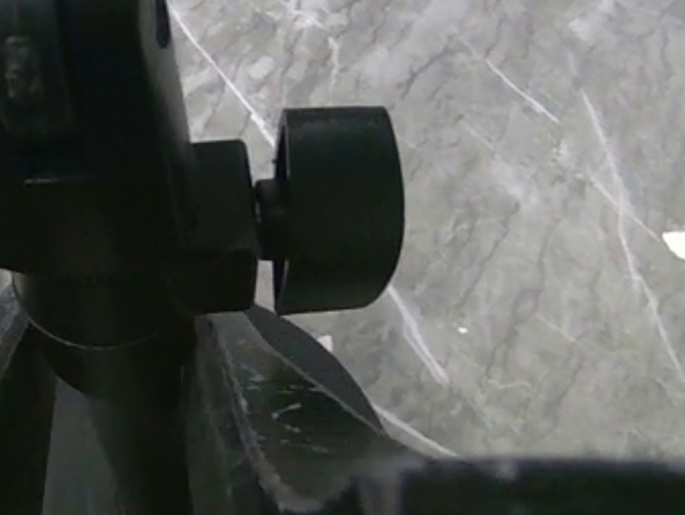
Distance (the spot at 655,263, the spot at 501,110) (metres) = 0.063
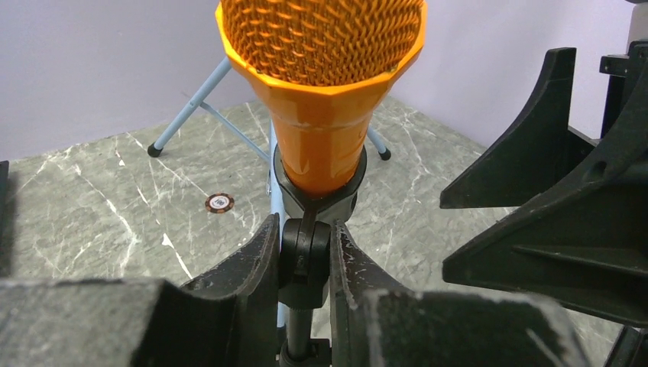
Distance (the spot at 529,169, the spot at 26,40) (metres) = 0.622
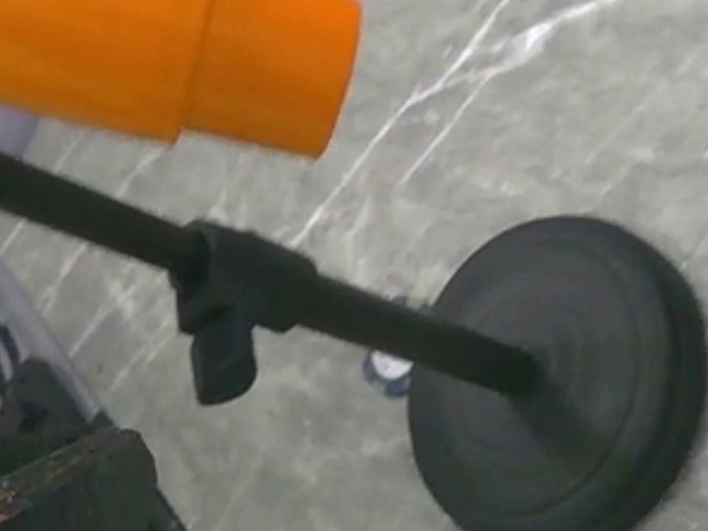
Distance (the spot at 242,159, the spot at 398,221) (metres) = 0.129
